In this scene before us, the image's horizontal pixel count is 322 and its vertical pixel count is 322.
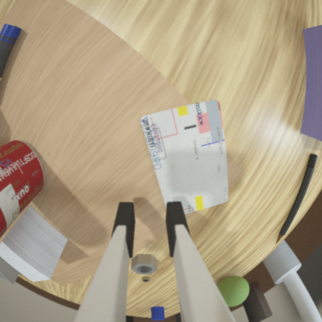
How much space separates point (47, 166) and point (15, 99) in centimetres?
6.5

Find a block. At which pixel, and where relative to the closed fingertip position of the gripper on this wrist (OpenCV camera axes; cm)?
[33, 246], offset (-10.9, 4.3, -0.9)

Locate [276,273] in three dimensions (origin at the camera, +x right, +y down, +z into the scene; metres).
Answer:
(0.303, 0.290, 0.251)

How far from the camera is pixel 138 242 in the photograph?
14.0 cm

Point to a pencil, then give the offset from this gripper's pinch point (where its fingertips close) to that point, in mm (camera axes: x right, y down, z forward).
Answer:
(299,195), offset (174, 6, 30)

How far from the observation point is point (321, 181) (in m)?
0.139

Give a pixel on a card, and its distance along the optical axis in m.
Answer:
(189, 154), 0.108 m

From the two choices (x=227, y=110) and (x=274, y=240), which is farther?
(x=274, y=240)

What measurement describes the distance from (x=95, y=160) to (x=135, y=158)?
3.0 centimetres

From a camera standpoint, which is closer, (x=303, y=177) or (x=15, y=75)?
(x=15, y=75)

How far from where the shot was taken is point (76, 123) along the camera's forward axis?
94 mm

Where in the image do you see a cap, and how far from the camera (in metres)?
(158,313), 0.223 metres

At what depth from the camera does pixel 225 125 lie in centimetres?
10.3

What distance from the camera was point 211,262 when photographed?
169mm

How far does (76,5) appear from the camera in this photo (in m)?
0.060

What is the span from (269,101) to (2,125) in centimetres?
22.9

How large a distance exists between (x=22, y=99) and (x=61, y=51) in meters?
0.049

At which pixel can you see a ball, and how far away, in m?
[233,289], 0.159 m

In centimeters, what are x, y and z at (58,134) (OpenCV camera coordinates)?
(-7.4, -1.9, 9.5)

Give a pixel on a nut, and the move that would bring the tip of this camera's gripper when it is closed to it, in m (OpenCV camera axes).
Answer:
(144,262), offset (-0.009, 0.071, 0.037)

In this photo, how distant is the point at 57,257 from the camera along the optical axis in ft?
0.359

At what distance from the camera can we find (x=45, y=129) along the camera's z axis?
3.65 inches

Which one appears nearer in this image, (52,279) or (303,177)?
(303,177)
